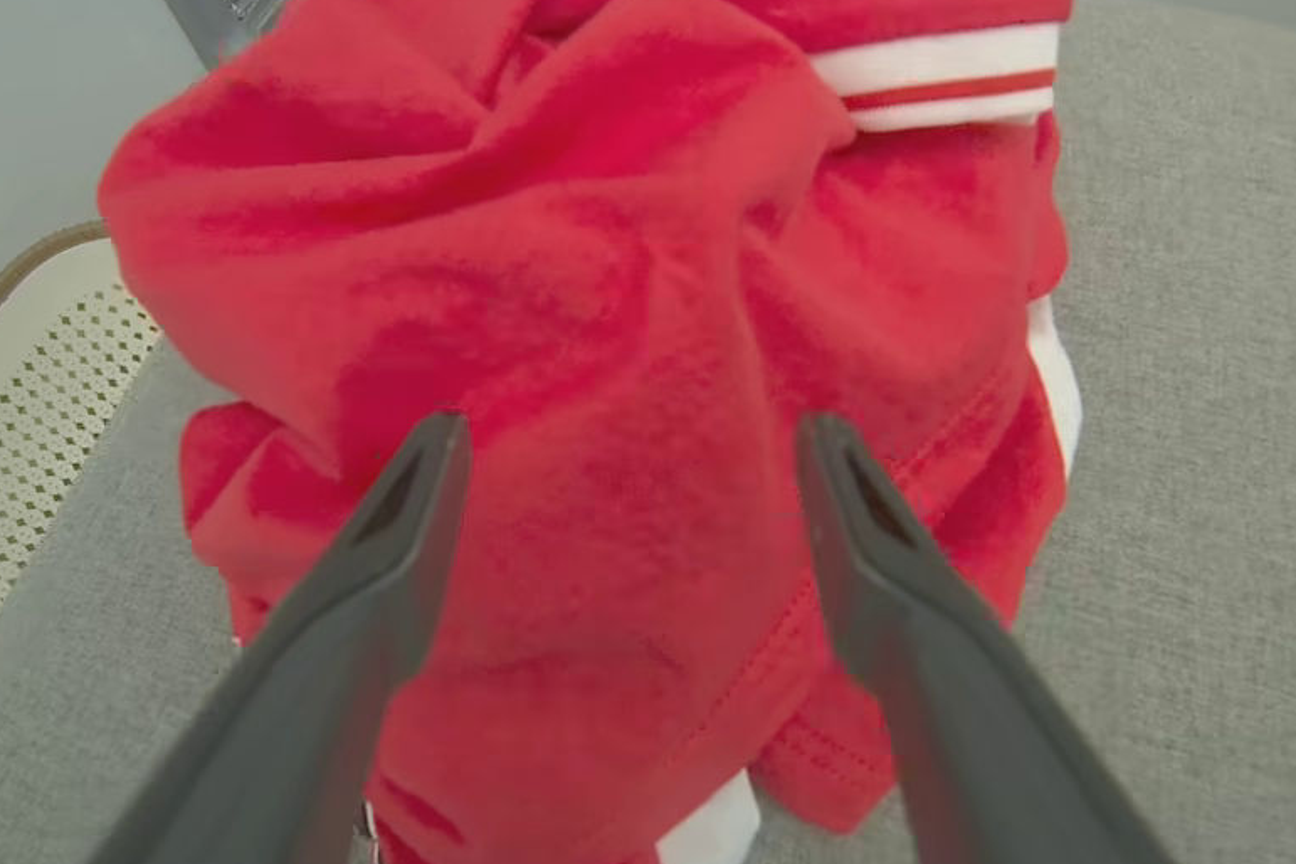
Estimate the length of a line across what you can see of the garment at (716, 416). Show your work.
True span ≈ 19.6 cm
Endpoints: (186, 424), (1081, 412)
Apparent span = sqrt((1081 - 186)^2 + (424 - 412)^2) = 895 px
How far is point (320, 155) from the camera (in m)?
0.14
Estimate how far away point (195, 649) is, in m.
0.20
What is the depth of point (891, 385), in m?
0.14
